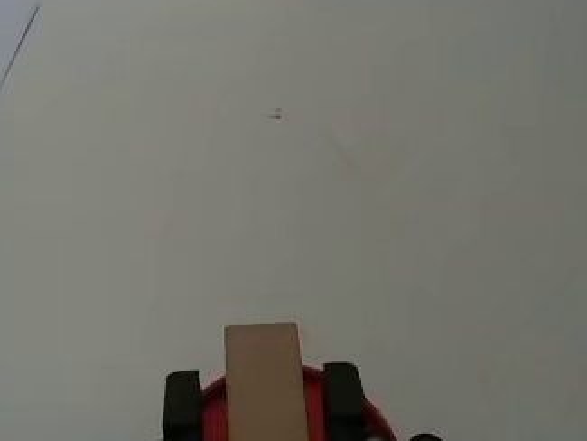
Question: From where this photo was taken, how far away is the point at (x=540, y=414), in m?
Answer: 0.218m

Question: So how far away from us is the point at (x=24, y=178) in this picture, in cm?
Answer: 24.8cm

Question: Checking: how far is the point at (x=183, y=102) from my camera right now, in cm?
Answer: 27.7cm

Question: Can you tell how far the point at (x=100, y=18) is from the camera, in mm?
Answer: 296mm

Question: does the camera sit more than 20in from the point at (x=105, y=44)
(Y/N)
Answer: N

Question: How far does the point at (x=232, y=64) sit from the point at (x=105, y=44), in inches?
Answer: 2.1in

